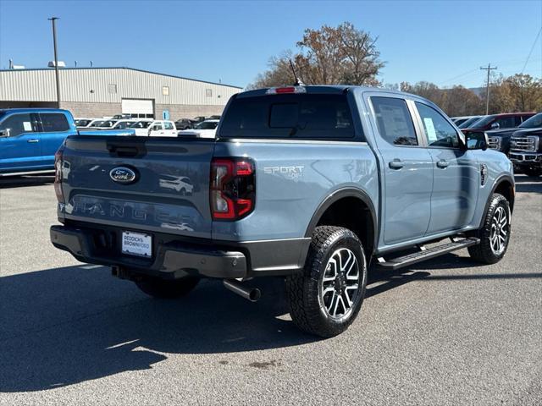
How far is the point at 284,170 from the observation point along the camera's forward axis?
392 centimetres

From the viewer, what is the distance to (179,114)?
218 ft

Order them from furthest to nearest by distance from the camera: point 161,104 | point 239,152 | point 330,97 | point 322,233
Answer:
point 161,104 > point 330,97 > point 322,233 > point 239,152

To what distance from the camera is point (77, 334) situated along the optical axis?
4.56 meters

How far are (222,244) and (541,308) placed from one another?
328 centimetres

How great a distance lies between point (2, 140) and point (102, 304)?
36.4 feet

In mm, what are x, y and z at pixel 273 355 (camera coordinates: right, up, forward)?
(16, -1136, 4156)

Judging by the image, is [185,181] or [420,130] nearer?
[185,181]

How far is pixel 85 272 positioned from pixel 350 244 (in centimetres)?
340

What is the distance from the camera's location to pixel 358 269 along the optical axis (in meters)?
4.70

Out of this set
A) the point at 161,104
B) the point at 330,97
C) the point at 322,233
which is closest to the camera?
the point at 322,233

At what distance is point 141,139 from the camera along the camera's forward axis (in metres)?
4.01

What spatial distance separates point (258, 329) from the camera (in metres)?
4.72

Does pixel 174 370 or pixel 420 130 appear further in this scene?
pixel 420 130

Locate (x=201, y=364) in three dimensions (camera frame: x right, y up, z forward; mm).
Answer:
(-500, -1155, 4004)

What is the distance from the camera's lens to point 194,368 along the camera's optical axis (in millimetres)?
3932

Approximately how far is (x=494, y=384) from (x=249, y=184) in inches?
81.7

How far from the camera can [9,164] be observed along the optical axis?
14.7 metres

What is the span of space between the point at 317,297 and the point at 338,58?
5578cm

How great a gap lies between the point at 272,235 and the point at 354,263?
3.60ft

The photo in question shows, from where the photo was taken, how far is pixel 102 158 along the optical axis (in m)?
4.23

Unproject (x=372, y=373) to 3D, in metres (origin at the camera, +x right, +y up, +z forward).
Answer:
(0.69, -1.17, 3.83)
